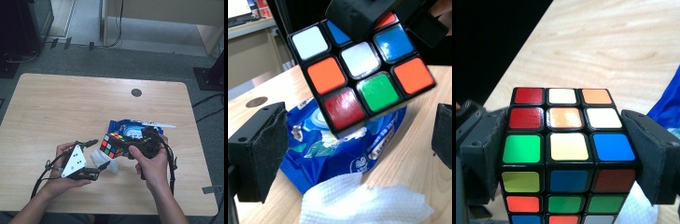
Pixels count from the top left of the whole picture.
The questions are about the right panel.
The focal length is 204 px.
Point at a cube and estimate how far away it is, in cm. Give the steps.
Location: (566, 154)
Endpoints: (502, 155), (636, 155)
Size in pixels = 636 - 502 = 134 px
True size ~ 5.3 cm
Distance from the camera = focal length * true size / size in pixels = 204 * 5.3 / 134 = 8.1 cm
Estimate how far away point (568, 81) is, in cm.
35.3
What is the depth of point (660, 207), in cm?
17.8
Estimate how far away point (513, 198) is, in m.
0.087
